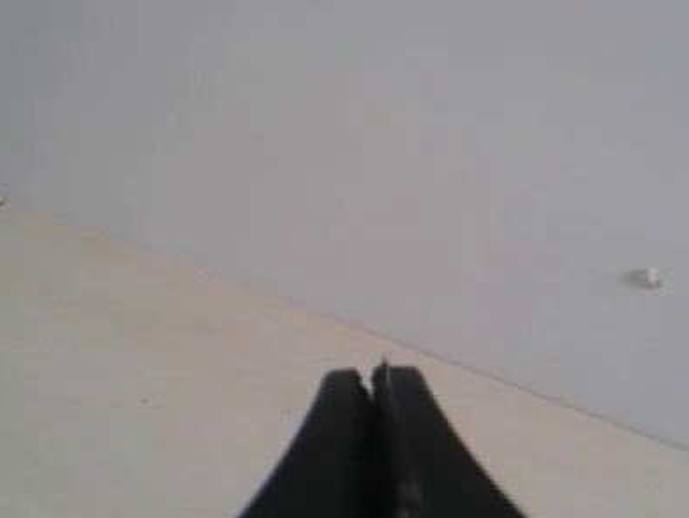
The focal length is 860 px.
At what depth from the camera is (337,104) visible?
25.27 inches

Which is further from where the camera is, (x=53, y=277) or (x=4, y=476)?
(x=53, y=277)

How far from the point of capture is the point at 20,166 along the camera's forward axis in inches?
28.34

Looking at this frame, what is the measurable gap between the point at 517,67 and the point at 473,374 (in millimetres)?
252

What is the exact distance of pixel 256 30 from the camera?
630 millimetres

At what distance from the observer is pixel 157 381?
0.576 metres

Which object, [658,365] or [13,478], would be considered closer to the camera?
[13,478]

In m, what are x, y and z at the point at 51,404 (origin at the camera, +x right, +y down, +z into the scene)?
(-0.171, 0.085, 0.522)

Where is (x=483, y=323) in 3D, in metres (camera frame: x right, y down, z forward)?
(0.111, 0.051, 0.693)

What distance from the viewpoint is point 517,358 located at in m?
0.700

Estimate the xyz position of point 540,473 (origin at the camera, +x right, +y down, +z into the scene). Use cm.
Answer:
(13.6, 14.8, 61.5)

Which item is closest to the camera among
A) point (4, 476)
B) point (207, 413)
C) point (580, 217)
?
point (4, 476)

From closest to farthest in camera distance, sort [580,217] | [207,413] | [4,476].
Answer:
[4,476] < [207,413] < [580,217]

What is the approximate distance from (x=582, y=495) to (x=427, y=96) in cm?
30.0

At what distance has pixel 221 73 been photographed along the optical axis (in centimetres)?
65.0

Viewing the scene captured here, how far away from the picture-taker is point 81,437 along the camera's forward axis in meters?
0.505

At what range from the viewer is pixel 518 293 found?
677 mm

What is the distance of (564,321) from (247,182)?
27.1 cm

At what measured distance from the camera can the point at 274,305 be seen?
715 millimetres

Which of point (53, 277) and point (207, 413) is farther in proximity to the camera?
point (53, 277)

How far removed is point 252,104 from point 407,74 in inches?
4.78

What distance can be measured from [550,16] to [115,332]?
0.373m

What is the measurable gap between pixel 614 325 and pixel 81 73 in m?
0.456
